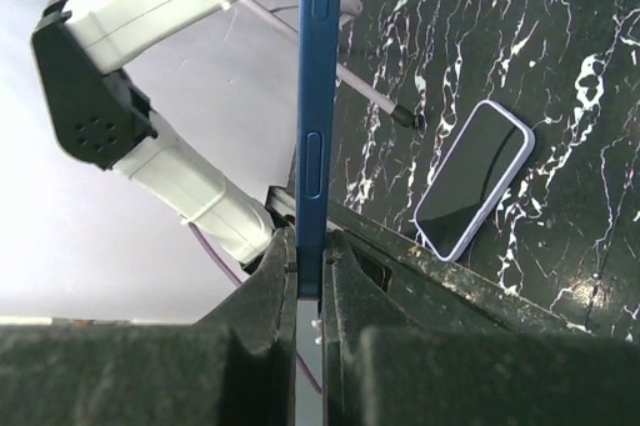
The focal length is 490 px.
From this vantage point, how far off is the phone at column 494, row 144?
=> It's roughly 44.7 centimeters from the lens.
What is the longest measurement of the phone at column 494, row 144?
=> It measures roughly 15.4 centimeters.
